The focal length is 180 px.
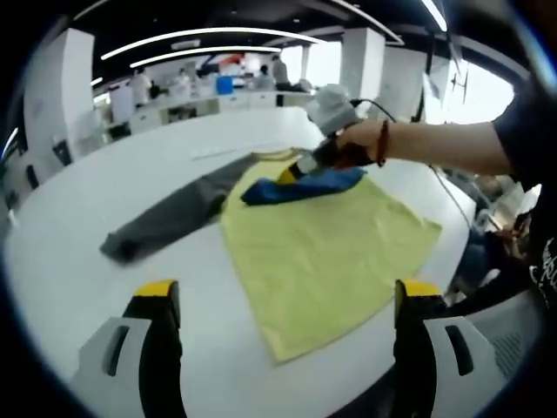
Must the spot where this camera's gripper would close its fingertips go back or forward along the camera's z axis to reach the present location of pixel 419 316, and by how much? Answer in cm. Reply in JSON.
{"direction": "back", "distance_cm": 6.6}

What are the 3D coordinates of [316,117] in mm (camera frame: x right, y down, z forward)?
(47, -131, 253)

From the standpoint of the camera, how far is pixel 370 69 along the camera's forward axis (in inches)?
121.58

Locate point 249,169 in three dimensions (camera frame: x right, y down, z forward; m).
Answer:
(-0.080, -0.079, 0.406)

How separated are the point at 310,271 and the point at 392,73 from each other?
17.321ft

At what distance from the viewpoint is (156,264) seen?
201 millimetres

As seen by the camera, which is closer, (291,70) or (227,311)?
(227,311)

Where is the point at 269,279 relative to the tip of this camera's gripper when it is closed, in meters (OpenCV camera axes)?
(-0.016, 0.039, 0.083)

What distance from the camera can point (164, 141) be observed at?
57.8 cm

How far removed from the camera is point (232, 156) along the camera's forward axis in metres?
0.467

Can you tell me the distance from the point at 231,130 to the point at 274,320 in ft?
2.203

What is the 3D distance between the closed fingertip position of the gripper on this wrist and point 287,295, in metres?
0.086

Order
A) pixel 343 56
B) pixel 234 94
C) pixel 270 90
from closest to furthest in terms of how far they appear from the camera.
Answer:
1. pixel 234 94
2. pixel 270 90
3. pixel 343 56

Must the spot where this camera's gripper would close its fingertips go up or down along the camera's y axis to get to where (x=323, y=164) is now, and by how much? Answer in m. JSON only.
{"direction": "up", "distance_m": 0.113}

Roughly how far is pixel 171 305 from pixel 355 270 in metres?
0.215

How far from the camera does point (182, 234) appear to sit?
24.8cm

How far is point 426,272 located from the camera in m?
0.210

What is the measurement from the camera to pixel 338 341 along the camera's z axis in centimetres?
14.8

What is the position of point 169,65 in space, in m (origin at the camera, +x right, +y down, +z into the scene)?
(-3.536, -4.231, 3.576)

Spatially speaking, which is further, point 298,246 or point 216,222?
point 216,222

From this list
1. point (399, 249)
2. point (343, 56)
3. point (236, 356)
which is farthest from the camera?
point (343, 56)

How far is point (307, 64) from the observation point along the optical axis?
4.607 m

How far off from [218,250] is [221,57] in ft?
20.988

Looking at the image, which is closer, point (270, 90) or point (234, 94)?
point (234, 94)

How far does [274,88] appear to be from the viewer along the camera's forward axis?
8.453 feet

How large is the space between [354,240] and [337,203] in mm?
88

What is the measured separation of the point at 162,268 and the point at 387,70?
5463mm
